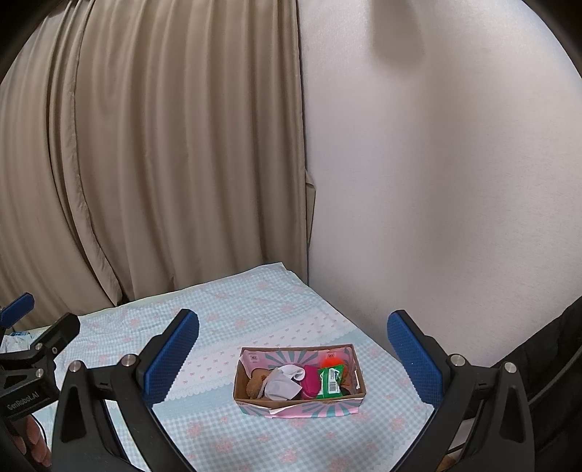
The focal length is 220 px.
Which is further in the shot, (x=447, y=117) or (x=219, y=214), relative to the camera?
(x=219, y=214)

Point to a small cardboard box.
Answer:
(298, 399)

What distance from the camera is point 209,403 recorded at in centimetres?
48.9

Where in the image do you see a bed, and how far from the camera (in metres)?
(254, 312), 0.837 metres

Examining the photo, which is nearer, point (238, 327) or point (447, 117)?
point (447, 117)

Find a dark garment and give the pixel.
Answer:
(556,349)

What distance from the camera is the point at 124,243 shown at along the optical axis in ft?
2.676

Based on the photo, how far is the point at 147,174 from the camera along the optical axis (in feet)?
2.564

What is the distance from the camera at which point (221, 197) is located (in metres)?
0.945

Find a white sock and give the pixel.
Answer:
(285, 381)

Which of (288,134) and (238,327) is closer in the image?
(238,327)

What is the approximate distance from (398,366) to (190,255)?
0.995m

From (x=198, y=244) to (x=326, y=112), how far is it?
825 millimetres

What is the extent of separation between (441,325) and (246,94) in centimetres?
106.8

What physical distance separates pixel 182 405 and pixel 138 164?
900 mm

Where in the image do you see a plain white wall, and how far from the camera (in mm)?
(436,181), 481 mm

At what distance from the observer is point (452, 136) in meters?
0.392

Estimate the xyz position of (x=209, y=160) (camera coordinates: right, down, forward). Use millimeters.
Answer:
(-328, -352, 822)

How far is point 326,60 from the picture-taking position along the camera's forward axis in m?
0.648

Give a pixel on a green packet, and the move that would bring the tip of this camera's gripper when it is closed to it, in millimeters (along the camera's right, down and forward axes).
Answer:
(330, 379), offset (99, 295, 356)

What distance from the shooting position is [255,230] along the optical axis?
1100 mm

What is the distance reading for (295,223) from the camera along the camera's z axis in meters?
1.142

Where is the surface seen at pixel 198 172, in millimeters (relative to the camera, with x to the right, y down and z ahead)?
(-385, -313, 847)
